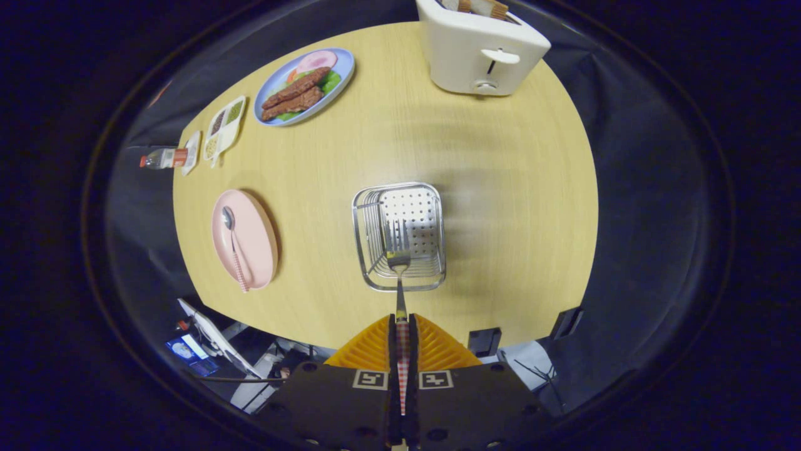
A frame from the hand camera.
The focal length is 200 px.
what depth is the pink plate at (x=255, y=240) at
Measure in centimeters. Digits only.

30

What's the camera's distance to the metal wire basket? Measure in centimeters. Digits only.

26

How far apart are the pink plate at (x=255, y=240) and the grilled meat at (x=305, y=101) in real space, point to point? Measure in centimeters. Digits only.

29

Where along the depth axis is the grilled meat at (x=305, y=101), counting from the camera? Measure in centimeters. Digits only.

21

